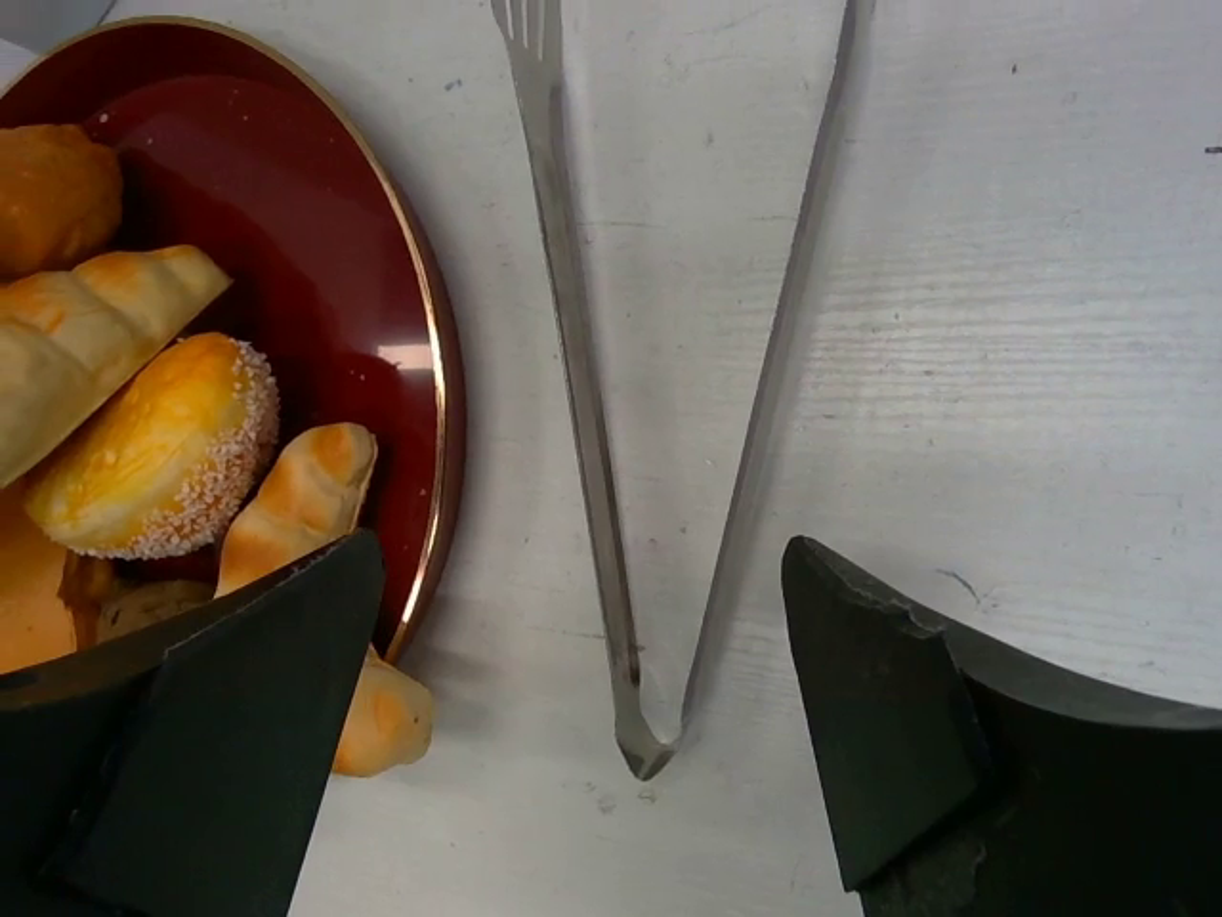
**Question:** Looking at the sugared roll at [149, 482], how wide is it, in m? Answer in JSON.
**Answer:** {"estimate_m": 0.055}

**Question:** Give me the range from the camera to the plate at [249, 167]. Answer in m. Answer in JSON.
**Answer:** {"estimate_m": 0.288}

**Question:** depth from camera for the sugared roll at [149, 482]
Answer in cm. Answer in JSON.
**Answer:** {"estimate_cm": 23.7}

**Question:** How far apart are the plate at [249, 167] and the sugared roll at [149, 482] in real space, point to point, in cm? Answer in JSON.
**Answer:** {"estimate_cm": 13.2}

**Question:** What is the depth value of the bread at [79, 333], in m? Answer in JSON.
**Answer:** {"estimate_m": 0.232}

